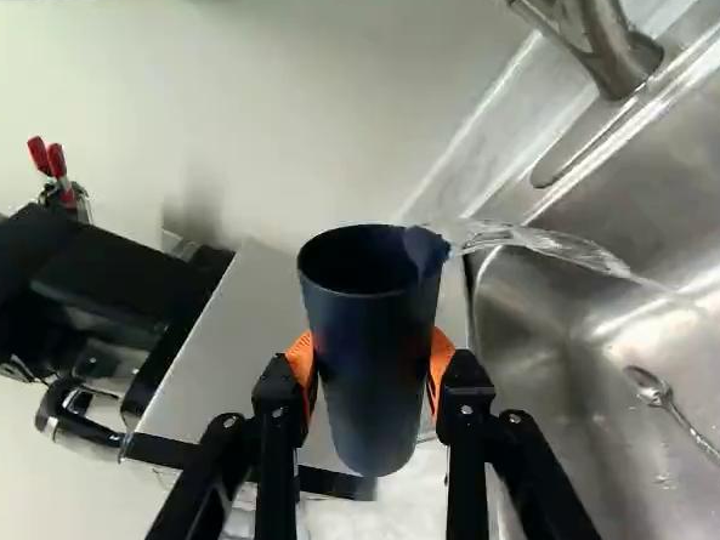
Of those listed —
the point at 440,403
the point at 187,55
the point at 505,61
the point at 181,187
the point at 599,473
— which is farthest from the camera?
the point at 181,187

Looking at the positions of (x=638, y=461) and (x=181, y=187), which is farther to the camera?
(x=181, y=187)

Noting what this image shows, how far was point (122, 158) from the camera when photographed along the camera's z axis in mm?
556

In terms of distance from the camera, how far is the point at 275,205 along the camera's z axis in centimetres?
58.1

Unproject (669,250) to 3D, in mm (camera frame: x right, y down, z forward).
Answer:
(368, -23, 327)

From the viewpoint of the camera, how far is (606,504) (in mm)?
279

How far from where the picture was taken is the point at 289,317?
490mm

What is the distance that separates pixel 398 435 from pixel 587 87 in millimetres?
449

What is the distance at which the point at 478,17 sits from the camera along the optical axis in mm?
351

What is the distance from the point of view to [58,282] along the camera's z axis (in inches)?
15.93

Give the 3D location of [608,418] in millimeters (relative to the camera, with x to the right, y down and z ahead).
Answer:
(308, 183, 332)

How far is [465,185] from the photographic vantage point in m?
0.47

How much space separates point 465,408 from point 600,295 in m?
0.39

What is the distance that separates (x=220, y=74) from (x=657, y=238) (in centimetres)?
60.8

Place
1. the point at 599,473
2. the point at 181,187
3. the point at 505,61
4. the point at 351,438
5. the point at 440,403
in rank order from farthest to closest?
the point at 181,187 > the point at 505,61 > the point at 599,473 > the point at 351,438 > the point at 440,403

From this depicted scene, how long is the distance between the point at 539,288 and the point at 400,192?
274 millimetres

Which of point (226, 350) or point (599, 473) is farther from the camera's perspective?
point (226, 350)

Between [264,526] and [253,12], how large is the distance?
50.8cm

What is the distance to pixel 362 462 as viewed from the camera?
0.16m

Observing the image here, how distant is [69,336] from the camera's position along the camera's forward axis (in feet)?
1.57

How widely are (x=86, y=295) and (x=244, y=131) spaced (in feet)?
1.10

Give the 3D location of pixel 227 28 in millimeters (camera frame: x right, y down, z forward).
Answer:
(-171, -312, 396)

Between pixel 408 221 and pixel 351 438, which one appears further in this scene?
pixel 408 221
